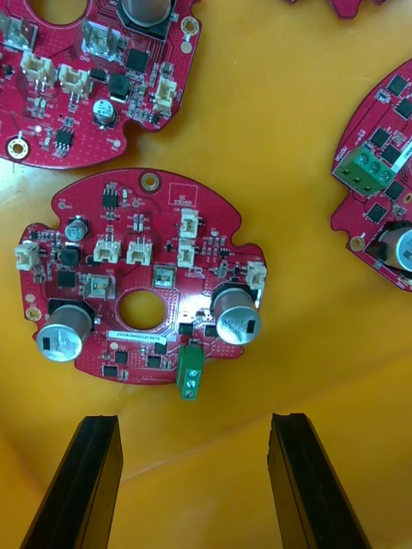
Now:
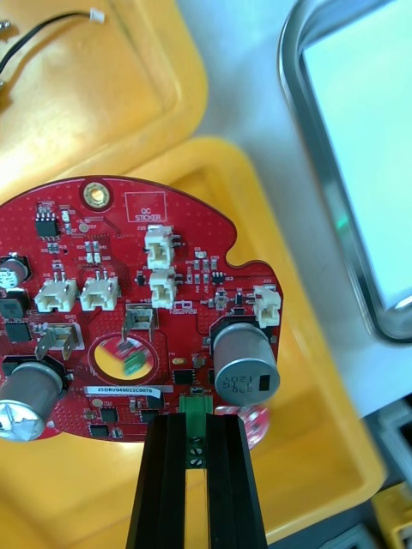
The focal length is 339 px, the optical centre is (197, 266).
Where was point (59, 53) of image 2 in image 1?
out of view
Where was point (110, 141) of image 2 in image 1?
out of view
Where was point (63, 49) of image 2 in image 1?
out of view
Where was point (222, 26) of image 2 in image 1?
out of view
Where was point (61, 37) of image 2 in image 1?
out of view
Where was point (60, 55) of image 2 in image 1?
out of view
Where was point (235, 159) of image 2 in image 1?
out of view
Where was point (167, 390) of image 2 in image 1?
moved
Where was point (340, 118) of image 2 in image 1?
out of view
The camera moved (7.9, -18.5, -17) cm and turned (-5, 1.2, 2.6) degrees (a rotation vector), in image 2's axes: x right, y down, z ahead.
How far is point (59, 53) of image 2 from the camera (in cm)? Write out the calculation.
Match in image 1: out of view, so can't triangulate
Estimated depth ≈ 20.4 cm
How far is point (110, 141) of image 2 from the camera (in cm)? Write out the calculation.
Match in image 1: out of view, so can't triangulate
Estimated depth ≈ 22.3 cm
